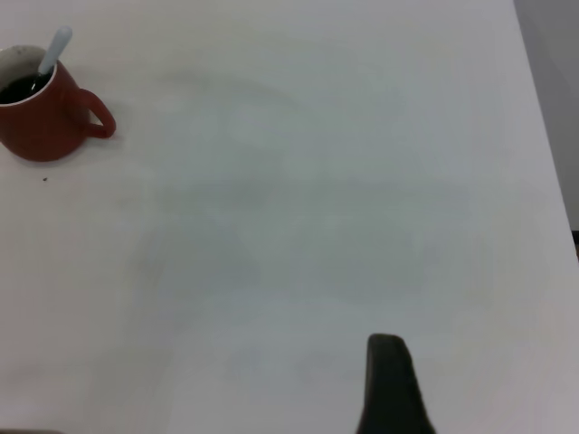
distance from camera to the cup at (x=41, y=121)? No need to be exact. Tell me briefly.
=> The camera sees the cup at (x=41, y=121) at a depth of 21 in.
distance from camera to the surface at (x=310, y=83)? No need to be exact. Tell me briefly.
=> The camera sees the surface at (x=310, y=83) at a depth of 25 in.
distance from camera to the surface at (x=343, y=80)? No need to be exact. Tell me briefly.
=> The camera sees the surface at (x=343, y=80) at a depth of 25 in.
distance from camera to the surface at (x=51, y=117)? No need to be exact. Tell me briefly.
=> The camera sees the surface at (x=51, y=117) at a depth of 21 in.
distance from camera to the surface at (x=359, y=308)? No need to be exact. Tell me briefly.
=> The camera sees the surface at (x=359, y=308) at a depth of 20 in.
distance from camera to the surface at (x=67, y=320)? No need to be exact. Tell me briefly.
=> The camera sees the surface at (x=67, y=320) at a depth of 19 in.
